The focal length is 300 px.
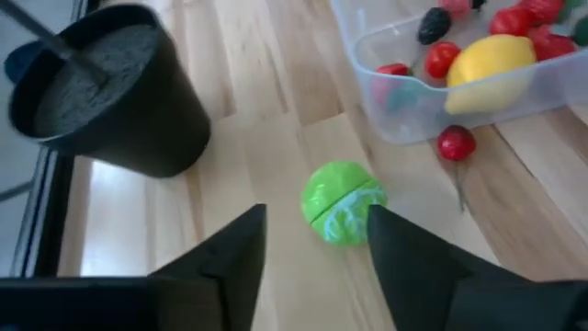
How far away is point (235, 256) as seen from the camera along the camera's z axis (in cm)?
6.7

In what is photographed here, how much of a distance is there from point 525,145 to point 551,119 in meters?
0.025

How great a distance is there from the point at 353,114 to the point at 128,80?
159 millimetres

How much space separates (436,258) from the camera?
66 mm

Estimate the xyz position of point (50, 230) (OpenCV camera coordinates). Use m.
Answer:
(-0.215, 0.054, 0.258)

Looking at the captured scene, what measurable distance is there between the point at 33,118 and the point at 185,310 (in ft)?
0.778

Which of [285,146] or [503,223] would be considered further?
[285,146]

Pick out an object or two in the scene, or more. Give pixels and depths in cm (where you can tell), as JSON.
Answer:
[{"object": "black pot", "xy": [119, 92]}, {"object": "green ball", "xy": [342, 202], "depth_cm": 16.2}]

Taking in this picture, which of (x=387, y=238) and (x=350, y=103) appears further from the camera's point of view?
(x=350, y=103)

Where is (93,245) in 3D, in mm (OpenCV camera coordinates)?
(-168, 63, 243)

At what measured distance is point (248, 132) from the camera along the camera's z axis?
248 millimetres

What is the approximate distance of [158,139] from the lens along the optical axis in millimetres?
209

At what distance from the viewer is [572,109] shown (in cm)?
18.4

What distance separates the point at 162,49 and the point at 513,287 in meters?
0.204

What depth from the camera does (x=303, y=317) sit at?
174mm

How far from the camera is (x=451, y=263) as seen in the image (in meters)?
0.064

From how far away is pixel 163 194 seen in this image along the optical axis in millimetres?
244

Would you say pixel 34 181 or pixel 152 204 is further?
pixel 34 181
